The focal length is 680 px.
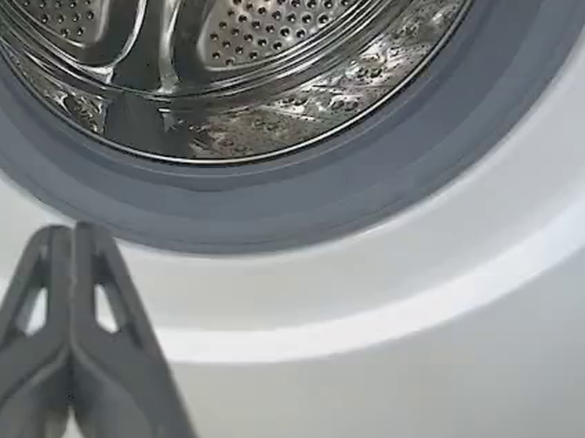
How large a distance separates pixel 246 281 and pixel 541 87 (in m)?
0.204

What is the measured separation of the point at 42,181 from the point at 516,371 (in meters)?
0.357

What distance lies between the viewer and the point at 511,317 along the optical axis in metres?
0.493

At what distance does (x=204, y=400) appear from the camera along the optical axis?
0.503 meters

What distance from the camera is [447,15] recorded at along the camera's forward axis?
0.463 m

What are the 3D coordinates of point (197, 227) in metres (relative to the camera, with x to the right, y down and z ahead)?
(-0.061, 0.005, 0.440)

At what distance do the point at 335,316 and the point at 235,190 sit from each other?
0.112 metres

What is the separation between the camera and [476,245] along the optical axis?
47.5 centimetres

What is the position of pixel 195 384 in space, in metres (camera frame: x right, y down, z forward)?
(-0.070, 0.122, 0.492)

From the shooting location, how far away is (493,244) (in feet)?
1.563

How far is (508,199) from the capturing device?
0.459m

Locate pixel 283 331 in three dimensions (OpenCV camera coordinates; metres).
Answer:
(-0.007, 0.079, 0.491)

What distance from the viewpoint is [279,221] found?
1.467 feet

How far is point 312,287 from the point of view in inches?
18.77

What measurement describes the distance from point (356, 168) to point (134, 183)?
5.70 inches

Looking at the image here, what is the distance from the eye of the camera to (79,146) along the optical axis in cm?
45.7

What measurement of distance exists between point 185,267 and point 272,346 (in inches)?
3.45

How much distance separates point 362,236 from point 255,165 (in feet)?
0.312
